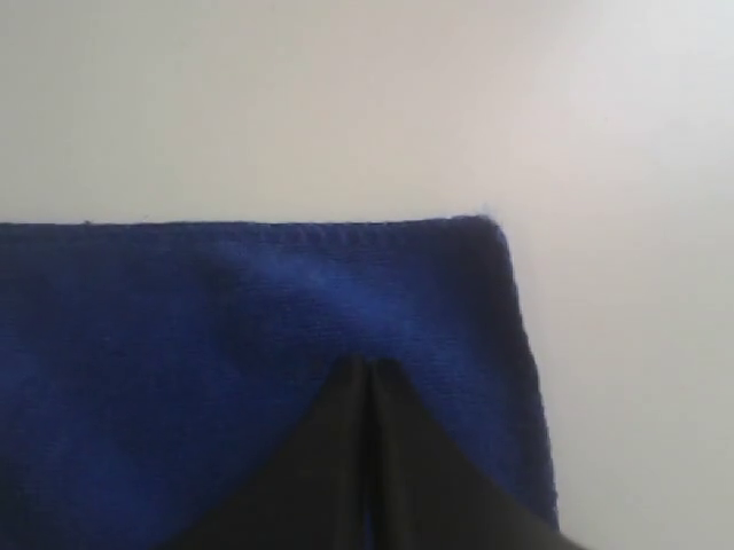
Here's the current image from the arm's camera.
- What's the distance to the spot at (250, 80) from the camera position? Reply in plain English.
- Measured from the camera, the spot at (250, 80) is 15.2 centimetres away.
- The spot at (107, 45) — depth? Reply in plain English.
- The camera depth at the spot at (107, 45) is 15.5 centimetres.
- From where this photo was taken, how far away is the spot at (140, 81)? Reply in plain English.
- Seen from the camera, the spot at (140, 81) lies at a depth of 15.2 centimetres.
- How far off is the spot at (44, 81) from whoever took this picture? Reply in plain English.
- From where the picture was taken, the spot at (44, 81) is about 15.1 centimetres away.
